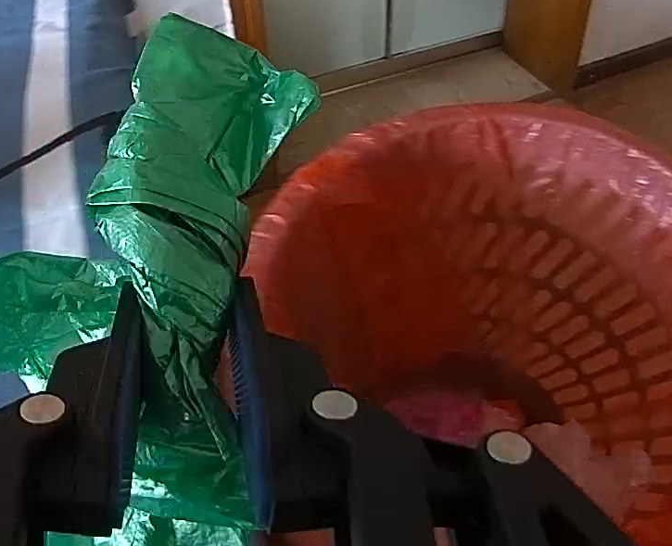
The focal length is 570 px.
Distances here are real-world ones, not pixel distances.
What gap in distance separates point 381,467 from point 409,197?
25.2 cm

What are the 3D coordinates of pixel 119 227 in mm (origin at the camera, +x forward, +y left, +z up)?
(104, 41, 8)

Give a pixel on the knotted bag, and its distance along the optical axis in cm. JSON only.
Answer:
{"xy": [190, 184], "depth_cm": 11.0}

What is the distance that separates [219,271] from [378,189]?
0.640 feet

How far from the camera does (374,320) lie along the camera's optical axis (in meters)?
0.360

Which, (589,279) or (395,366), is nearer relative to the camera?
(589,279)

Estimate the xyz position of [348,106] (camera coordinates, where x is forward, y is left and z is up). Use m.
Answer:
(1.509, -0.043, 0.446)

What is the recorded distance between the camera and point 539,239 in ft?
1.191

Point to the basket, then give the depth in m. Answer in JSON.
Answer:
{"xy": [653, 256], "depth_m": 0.309}

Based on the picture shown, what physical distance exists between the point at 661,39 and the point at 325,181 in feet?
6.396

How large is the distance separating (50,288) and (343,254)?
0.622 feet

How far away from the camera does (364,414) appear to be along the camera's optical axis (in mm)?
85

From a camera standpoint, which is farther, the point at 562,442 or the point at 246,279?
the point at 562,442

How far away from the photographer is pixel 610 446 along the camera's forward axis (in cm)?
35.2

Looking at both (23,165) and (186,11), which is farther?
(186,11)

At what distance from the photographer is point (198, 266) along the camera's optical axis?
0.107m

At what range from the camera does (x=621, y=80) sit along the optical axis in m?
1.632

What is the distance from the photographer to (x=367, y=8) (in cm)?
141.9

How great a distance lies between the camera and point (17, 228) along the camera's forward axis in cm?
23.8
